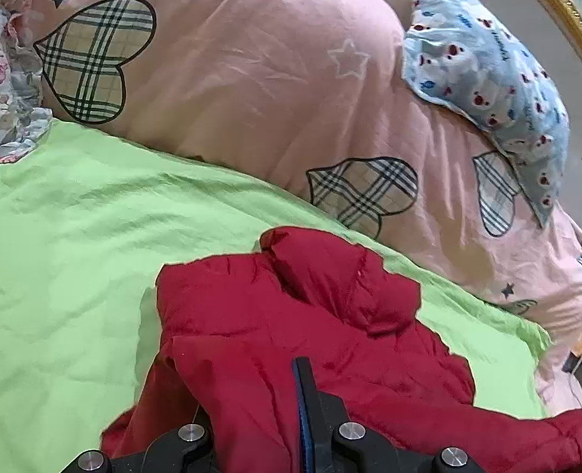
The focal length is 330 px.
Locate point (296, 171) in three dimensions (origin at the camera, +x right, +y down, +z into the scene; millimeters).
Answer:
(9, -103, 534)

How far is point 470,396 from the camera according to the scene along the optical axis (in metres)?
0.406

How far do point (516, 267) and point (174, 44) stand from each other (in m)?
0.846

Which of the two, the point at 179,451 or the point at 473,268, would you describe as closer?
the point at 179,451

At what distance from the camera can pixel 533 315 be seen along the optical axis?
76.9 centimetres

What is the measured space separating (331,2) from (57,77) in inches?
16.58

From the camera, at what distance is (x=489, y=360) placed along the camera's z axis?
61.1 cm

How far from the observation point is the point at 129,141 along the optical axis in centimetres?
46.4

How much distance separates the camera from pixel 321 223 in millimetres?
564

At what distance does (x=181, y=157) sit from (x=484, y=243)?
2.010ft

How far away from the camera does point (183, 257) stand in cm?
40.6

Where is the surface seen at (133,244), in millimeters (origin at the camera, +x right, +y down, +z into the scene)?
(-188, 6, 379)

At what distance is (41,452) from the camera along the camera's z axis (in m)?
0.174

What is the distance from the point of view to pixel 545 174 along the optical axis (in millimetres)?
595

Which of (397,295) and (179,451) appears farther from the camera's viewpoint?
(397,295)

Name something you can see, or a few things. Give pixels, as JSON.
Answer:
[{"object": "red padded jacket", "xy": [319, 335]}]

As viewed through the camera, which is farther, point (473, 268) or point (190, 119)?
point (473, 268)

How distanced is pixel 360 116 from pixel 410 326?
32.8 centimetres
